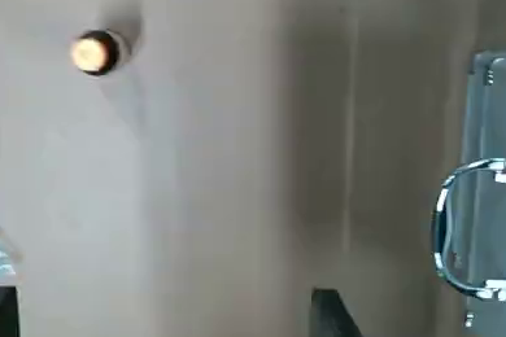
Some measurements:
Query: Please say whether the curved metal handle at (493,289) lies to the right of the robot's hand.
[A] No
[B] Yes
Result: [B] Yes
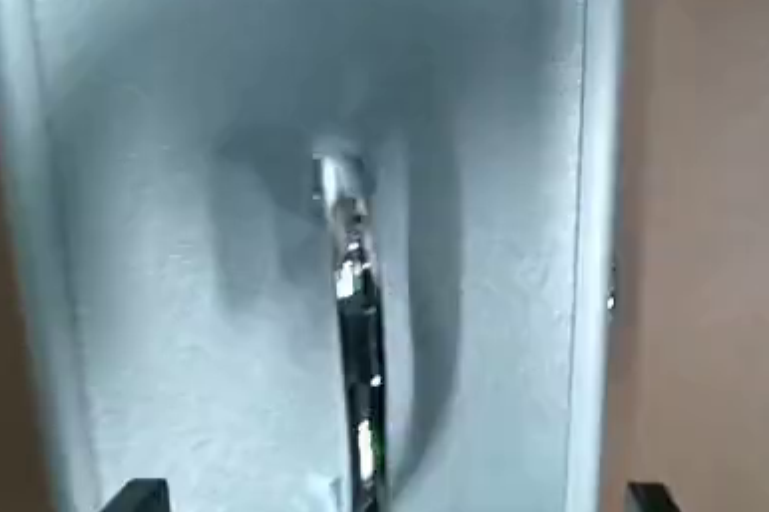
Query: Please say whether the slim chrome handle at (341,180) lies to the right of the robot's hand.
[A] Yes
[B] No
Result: [B] No
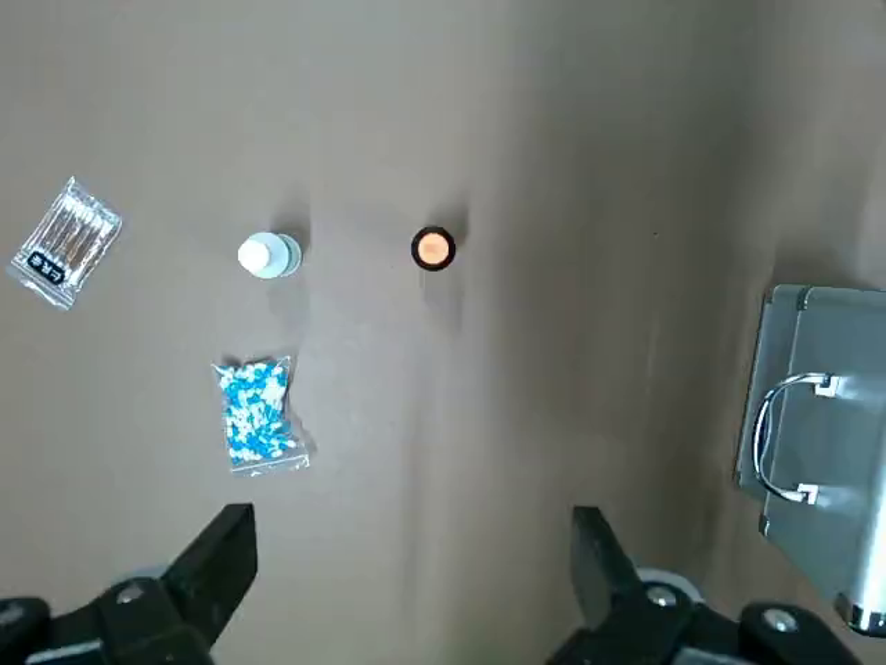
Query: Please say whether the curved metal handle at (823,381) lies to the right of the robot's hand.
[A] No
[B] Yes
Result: [B] Yes
